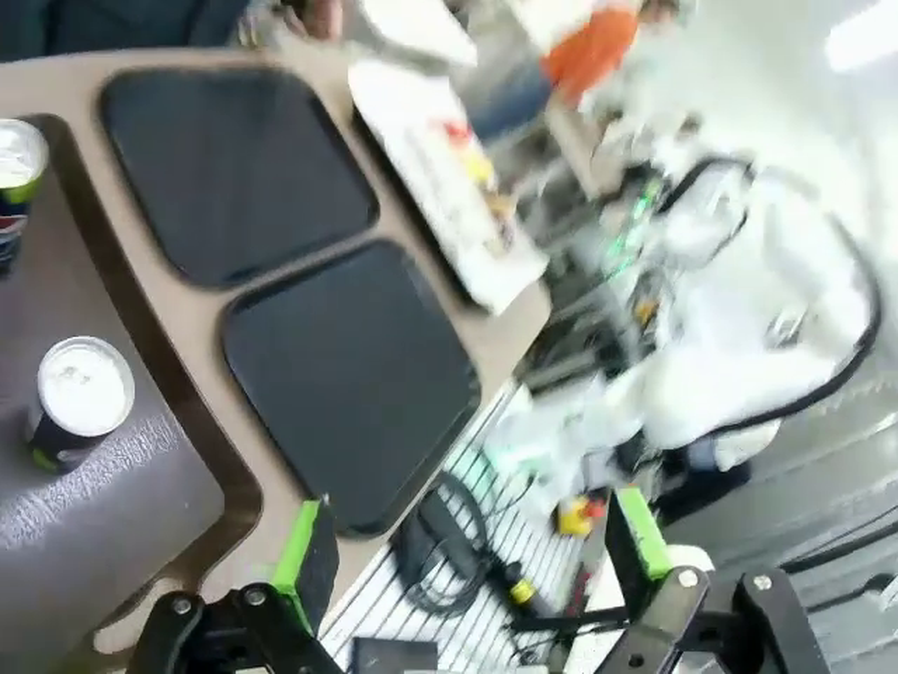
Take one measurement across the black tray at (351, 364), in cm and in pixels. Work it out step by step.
Real span ≈ 26.2 cm
Endpoints: (299, 275), (422, 486)
Span in pixels = √((422 − 299)² + (486 − 275)²) = 244 px
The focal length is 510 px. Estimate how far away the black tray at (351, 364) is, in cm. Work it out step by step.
Distance from the camera = focal length × real span ÷ span in pixels = 510 × 26.2 ÷ 244 = 54.8 cm
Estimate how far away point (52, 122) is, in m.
0.316
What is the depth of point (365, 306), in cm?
57.9
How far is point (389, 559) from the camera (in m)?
0.660
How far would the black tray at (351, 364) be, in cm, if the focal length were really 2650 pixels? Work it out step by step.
Distance from the camera = focal length × real span ÷ span in pixels = 2650 × 26.2 ÷ 244 = 284.5 cm
